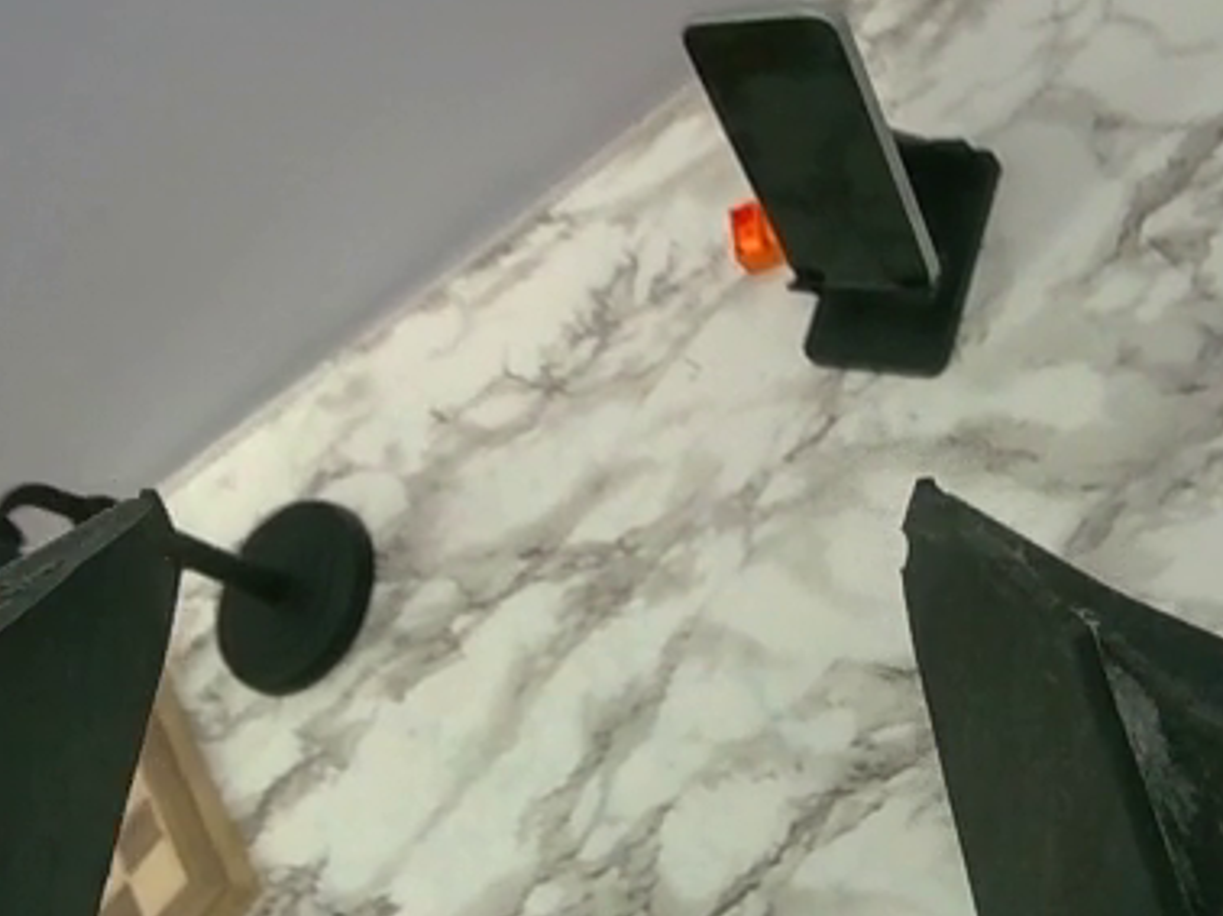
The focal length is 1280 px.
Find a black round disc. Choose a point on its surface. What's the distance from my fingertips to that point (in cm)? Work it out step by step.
Where the fingertips would meet: pixel (535, 528), depth ≈ 14.9 cm
Black round disc: pixel (279, 645), depth ≈ 69.8 cm
Ahead = object depth − fingertip depth = 69.8 − 14.9 = 54.9 cm
Right of the fingertips ≈ -16.3 cm
Down from the fingertips ≈ 13.7 cm
Total distance = √(ahead² + right² + down²) = √(54.9² + (-16.3)² + 13.7²) = 58.9 cm
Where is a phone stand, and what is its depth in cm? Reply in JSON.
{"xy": [897, 328], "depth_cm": 57.5}
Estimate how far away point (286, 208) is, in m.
0.714
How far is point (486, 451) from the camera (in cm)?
69.4
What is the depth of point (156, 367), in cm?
77.0
